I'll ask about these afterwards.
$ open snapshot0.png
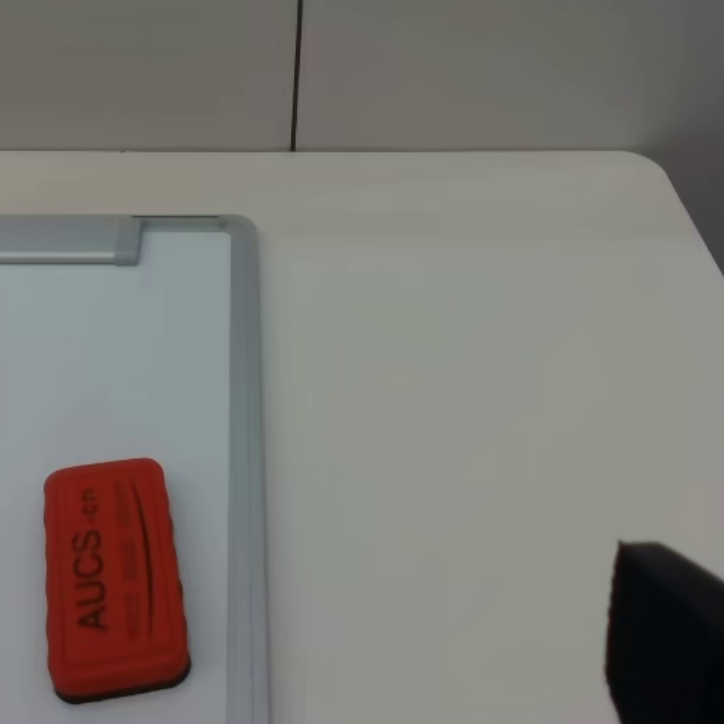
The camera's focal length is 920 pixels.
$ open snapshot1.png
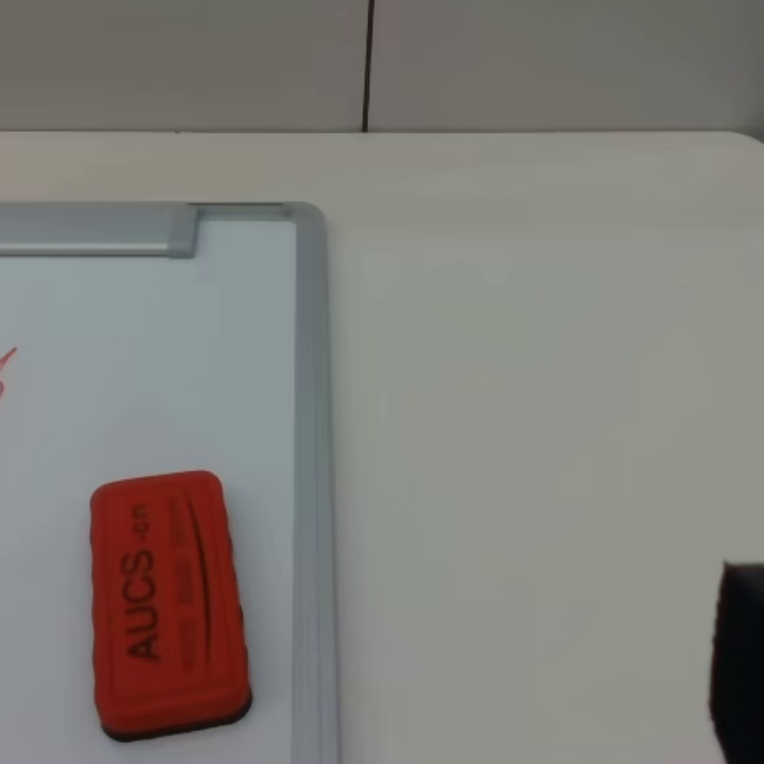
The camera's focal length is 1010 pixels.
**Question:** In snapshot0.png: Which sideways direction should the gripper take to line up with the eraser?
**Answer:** Left.

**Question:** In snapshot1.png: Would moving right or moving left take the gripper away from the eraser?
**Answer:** Right.

